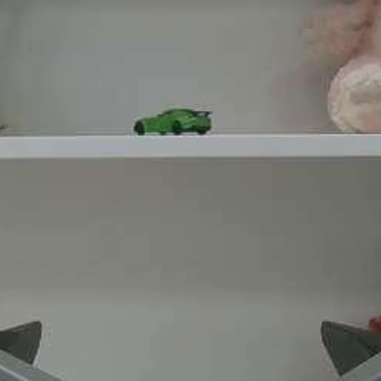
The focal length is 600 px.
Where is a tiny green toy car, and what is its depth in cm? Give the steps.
Position in the image: (172, 121)
Edge pixels: (136, 122), (211, 122)
Size in pixels = 211 − 136 = 75 px
Real size ≈ 7.6 cm
Distance from the camera = focal length × real size ÷ size in pixels = 600 × 7.6 ÷ 75 = 60.8 cm
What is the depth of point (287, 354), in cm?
76.6
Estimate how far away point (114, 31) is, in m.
0.726
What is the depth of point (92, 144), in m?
0.506
